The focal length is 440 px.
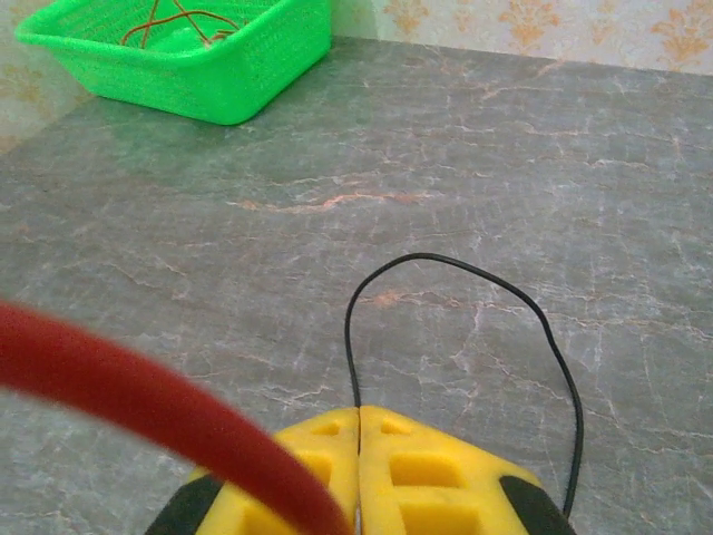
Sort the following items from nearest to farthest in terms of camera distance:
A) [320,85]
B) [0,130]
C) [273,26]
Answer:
[273,26], [320,85], [0,130]

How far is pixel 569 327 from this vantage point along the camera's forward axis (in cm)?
25.9

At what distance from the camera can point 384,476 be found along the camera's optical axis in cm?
6.4

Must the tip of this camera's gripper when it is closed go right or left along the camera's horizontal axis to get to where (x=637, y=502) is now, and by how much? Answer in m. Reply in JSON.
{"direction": "right", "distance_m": 0.127}

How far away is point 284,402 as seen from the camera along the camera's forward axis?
0.851 ft

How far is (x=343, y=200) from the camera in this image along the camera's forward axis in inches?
14.43

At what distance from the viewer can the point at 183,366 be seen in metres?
0.289

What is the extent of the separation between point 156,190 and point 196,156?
0.055 meters

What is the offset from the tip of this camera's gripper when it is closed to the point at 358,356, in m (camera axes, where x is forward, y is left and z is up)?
(0.178, 0.002, -0.022)

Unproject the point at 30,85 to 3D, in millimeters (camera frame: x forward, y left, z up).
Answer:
(595, 455, 246)

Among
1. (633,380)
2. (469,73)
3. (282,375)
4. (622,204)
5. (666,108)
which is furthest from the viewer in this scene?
(469,73)

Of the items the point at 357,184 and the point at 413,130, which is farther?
the point at 413,130

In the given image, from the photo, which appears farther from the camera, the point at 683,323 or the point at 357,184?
the point at 357,184

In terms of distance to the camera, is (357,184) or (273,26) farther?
(273,26)

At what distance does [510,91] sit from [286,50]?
0.237m

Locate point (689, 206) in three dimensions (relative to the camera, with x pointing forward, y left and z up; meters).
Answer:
(0.300, -0.228, 0.040)

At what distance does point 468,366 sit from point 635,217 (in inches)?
6.51

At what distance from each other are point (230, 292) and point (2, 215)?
0.306 metres

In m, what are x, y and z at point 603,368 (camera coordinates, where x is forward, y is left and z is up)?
(0.240, -0.135, -0.058)

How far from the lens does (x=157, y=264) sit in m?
0.356

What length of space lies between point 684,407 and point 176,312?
319 mm

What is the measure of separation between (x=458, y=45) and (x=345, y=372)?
416mm

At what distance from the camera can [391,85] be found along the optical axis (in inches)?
18.66

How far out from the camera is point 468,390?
245mm

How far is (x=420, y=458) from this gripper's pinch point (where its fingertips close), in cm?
2.4

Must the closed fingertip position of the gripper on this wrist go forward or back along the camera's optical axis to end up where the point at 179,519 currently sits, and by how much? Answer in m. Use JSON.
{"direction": "back", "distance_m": 0.039}

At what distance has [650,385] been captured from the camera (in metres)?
0.230
